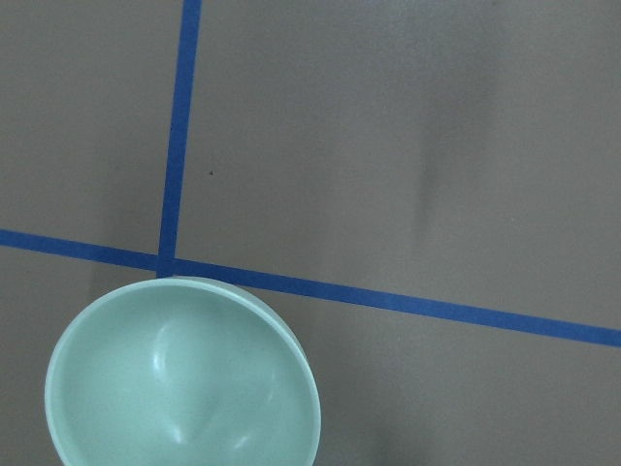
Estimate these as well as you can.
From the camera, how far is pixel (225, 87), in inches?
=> About 9.6 inches
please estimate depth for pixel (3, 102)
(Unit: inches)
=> About 9.9 inches
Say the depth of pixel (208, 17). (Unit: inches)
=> About 9.4 inches
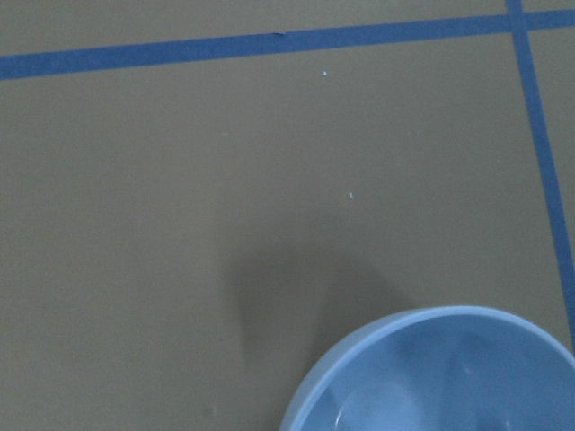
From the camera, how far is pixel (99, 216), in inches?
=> About 7.1 inches
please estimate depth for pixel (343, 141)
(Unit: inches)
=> About 8.0 inches
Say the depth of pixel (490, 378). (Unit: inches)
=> About 7.5 inches
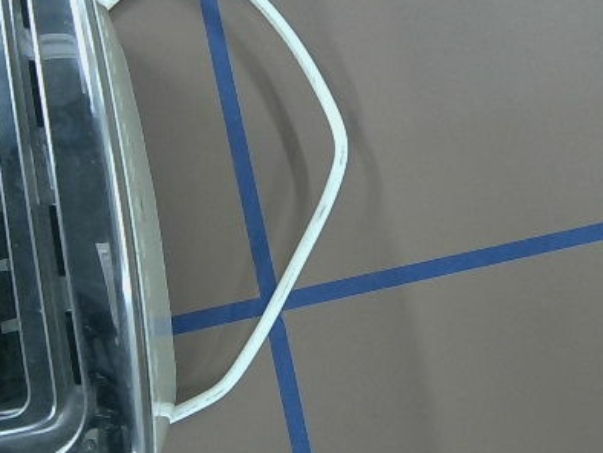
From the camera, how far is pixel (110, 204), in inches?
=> About 8.5 inches
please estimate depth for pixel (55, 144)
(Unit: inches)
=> About 8.4 inches
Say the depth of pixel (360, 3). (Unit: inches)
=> About 16.6 inches
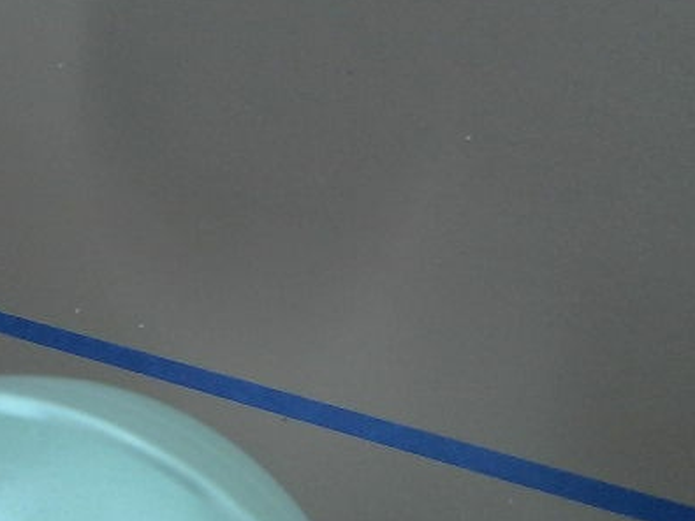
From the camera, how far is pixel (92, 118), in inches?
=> About 12.9 inches
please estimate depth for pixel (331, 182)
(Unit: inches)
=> About 11.7 inches
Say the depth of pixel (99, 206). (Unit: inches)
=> About 13.1 inches
